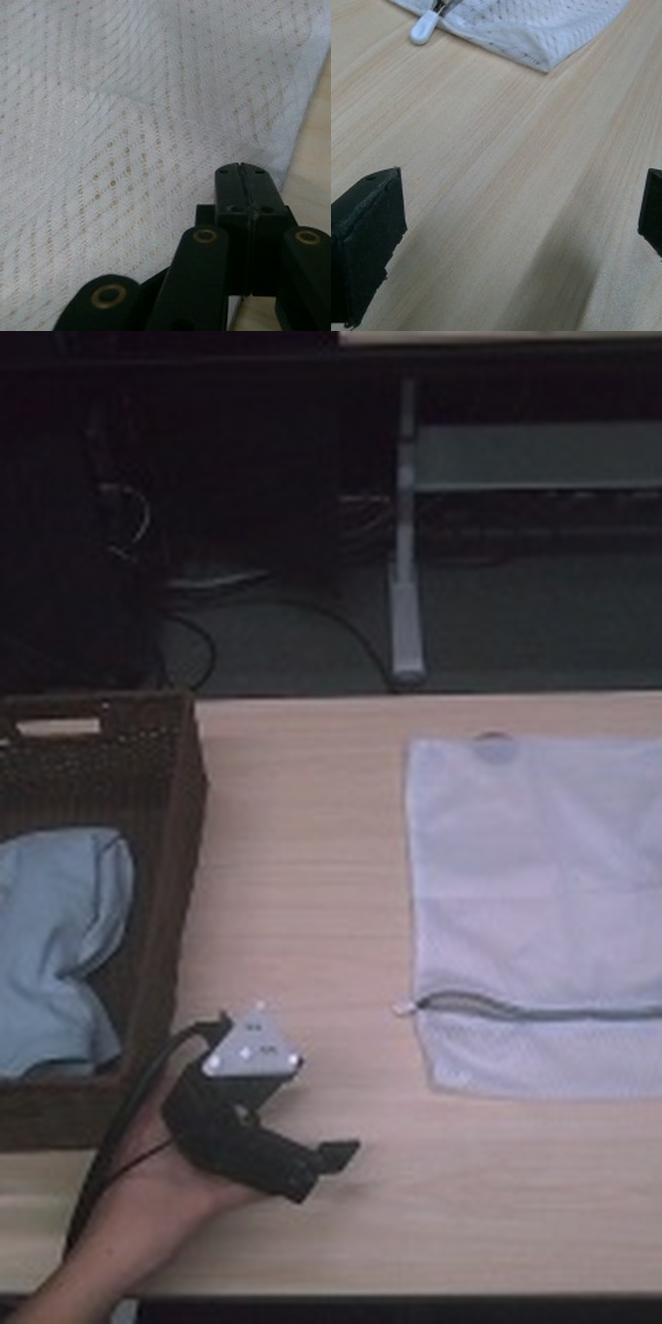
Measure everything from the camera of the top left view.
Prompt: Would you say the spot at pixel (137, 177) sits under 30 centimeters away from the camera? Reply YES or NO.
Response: YES

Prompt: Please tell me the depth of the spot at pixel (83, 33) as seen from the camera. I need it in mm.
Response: 180 millimeters

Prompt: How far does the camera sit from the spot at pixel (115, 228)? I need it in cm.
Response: 14.2 centimeters

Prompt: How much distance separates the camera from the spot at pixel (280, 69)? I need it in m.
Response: 0.156 meters

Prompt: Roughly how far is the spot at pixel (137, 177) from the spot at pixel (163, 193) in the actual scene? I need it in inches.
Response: 0.6 inches

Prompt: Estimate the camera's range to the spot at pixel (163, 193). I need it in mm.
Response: 145 millimeters

